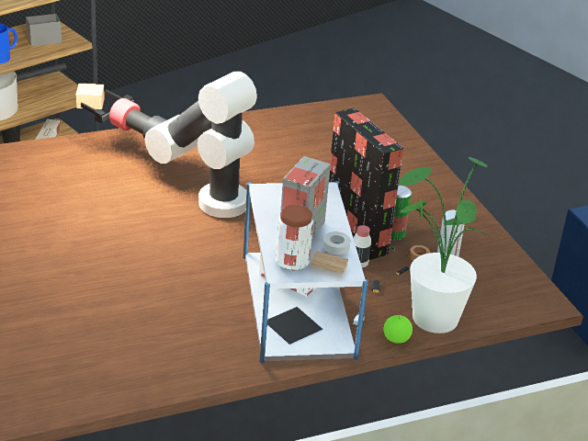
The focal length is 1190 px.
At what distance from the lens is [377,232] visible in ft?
9.317

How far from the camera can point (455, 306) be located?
2.613m

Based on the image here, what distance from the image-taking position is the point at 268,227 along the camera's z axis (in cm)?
259.7

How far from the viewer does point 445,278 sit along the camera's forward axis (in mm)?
2616

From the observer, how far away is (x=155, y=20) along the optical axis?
5387 millimetres

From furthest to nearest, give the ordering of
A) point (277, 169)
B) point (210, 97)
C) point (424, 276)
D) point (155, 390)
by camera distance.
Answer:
point (277, 169), point (210, 97), point (424, 276), point (155, 390)

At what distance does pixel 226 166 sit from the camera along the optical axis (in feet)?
9.599

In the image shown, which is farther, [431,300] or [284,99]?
[284,99]

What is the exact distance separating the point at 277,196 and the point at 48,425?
28.92 inches

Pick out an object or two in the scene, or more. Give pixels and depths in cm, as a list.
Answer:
- box (90, 96): 317.5 cm
- tile (293, 325): 263.1 cm

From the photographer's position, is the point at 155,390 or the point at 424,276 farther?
the point at 424,276

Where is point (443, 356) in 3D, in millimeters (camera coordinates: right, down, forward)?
(507, 464, 4031)

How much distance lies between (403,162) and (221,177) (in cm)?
58.2

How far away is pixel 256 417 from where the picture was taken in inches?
146.89

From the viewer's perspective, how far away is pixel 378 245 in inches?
112.93

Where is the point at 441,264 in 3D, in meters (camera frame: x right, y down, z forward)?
(0.327, 0.097, 2.628)

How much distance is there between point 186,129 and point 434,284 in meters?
0.768

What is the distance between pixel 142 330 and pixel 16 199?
0.606 metres
